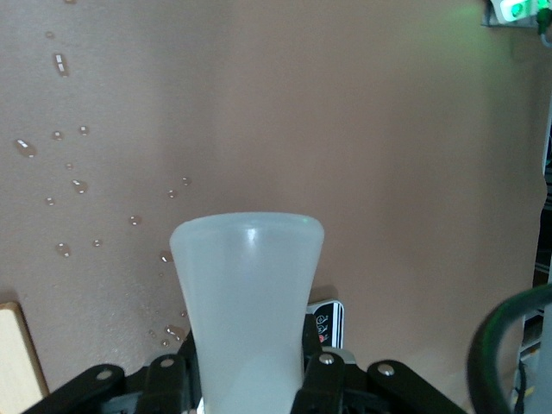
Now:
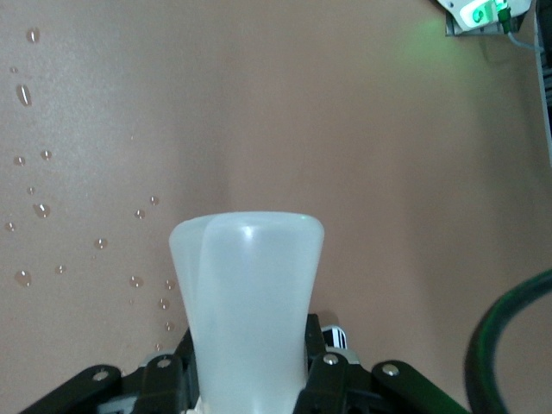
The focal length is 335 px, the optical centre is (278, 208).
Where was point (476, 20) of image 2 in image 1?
[514, 14]
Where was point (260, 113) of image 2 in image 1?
[293, 98]
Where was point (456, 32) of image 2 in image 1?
[491, 23]
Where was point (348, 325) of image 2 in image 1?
[347, 302]
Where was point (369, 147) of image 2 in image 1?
[389, 138]
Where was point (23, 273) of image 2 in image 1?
[62, 245]
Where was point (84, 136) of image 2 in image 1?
[121, 113]
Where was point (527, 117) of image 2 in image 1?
[533, 117]
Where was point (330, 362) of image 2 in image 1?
on the gripper
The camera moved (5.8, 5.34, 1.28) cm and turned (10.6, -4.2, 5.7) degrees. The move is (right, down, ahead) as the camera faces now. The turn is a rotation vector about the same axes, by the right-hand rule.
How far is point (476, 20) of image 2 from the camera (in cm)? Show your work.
Match in image 1: (514, 14)
Lens distortion: small
Corrected for the turn = (514, 14) rotated by (-10.6, 4.2, -5.7) degrees = (512, 60)
Disparity in y = 60 - 20 = 40 px
Pixels from centre = 60 - 208 = -148 px
Depth = (focal length × move down - pixels from centre × move ahead) / disparity = (335 × 5.34 - (-148) × 1.28) / 40 = (1788.9 - (-189.44)) / 40 = 1978.34 / 40 = 49.5 cm
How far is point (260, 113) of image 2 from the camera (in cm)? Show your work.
Match in image 1: (293, 98)
Lens distortion: small
Corrected for the turn = (293, 98) rotated by (-10.6, 4.2, -5.7) degrees = (309, 161)
Disparity in x = 309 - 260 = 49 px
Pixels from centre = 309 - 278 = 31 px
Depth = (focal length × move right - pixels from centre × move ahead) / disparity = (335 × 5.8 - 31 × 1.28) / 49 = (1943 - 39.68) / 49 = 1903.32 / 49 = 38.8 cm
